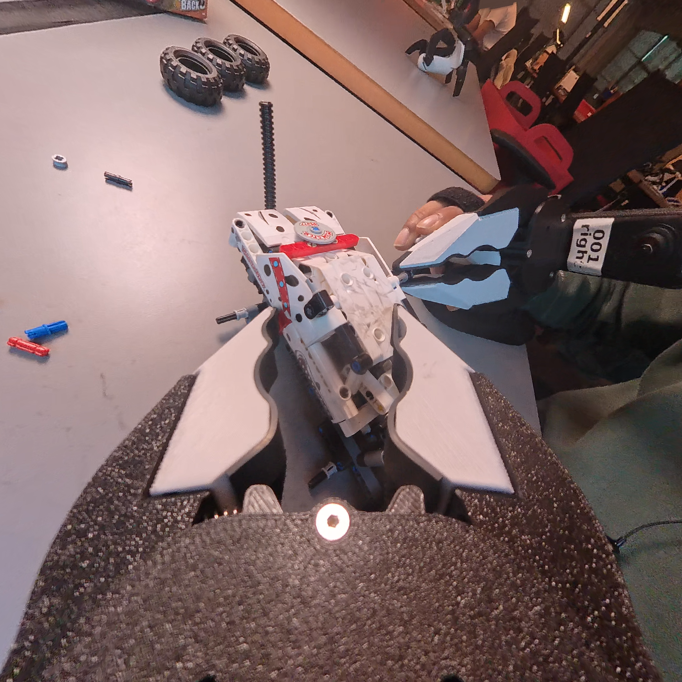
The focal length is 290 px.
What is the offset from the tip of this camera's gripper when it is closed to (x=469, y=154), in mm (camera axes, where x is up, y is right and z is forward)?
(343, 245, 395)

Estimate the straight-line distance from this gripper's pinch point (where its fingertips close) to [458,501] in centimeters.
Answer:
10.6

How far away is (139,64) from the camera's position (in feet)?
0.927

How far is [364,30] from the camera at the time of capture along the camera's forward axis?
62.0 cm

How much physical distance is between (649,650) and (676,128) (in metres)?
1.148

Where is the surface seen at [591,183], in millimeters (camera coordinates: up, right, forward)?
(467, 744, 851)

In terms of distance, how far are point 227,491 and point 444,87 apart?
1.008 m

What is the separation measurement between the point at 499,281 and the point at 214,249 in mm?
218

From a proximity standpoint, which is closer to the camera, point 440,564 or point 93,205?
point 440,564

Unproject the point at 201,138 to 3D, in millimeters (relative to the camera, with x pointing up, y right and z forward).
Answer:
(194, -134, 274)

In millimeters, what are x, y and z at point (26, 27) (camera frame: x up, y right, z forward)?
(262, -262, 238)

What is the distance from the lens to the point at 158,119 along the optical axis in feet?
0.849

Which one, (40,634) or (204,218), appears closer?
(40,634)

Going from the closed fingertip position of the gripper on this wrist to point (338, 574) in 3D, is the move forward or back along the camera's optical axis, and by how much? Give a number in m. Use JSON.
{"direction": "back", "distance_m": 0.107}

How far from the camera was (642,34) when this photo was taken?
381.5 cm

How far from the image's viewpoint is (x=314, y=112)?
407 mm

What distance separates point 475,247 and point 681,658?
26.7 cm

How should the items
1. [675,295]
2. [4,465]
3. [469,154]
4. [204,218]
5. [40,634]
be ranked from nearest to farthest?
[40,634] → [4,465] → [204,218] → [675,295] → [469,154]

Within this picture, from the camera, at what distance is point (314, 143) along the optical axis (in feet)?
1.204

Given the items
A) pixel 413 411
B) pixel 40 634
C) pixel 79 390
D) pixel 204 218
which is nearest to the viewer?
pixel 40 634

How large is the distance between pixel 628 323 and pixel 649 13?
259.27 inches

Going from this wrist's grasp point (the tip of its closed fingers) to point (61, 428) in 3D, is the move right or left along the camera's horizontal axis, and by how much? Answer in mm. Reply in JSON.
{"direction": "left", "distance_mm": 132}

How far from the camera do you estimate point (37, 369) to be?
0.140 meters

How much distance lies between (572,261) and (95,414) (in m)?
0.335

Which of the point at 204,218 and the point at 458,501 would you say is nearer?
the point at 458,501

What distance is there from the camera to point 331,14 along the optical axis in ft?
1.841

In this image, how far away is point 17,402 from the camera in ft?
0.433
